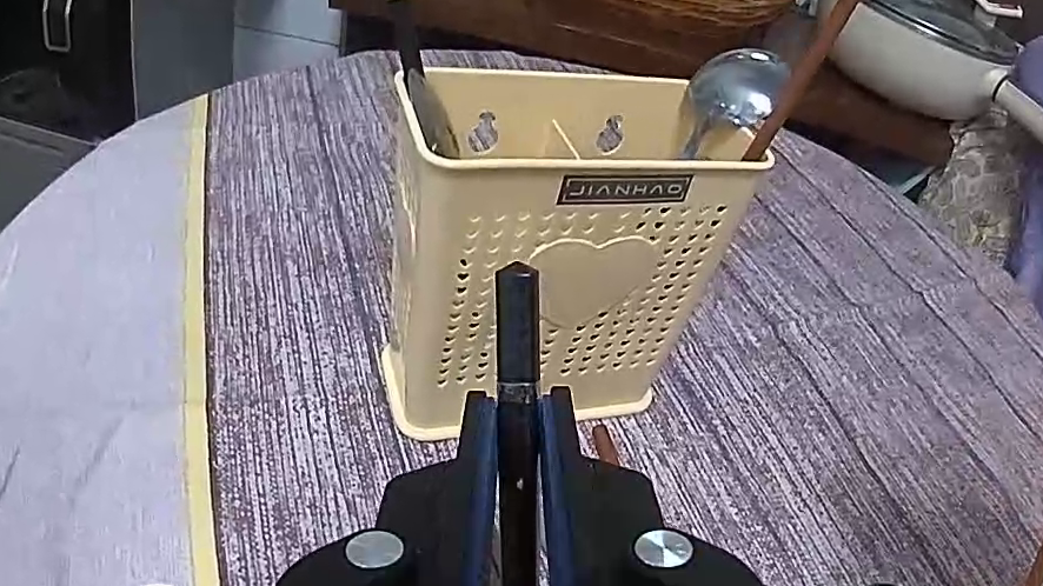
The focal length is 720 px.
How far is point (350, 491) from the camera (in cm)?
29.0
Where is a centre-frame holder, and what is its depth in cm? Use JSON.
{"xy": [576, 238], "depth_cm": 26.5}
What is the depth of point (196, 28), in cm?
82.0
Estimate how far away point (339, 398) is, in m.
0.329
